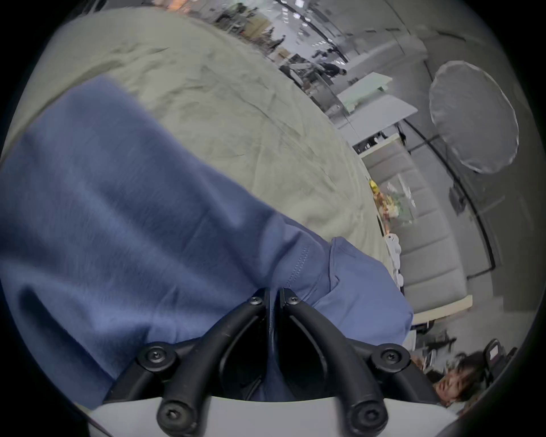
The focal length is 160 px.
Question: Of pixel (236, 224) and pixel (279, 182), which one is farther from the camera?
Answer: pixel (279, 182)

Question: Tell me if pixel (354, 93) is beyond 200 inches from the camera.
Answer: no

Question: Please report the distance between the lens and pixel (289, 169). (Unit: inches) Just the number.
Answer: 7.7

Question: I'd like the distance from the camera to pixel (185, 175). (Unit: inches) Just the number.
Answer: 3.6

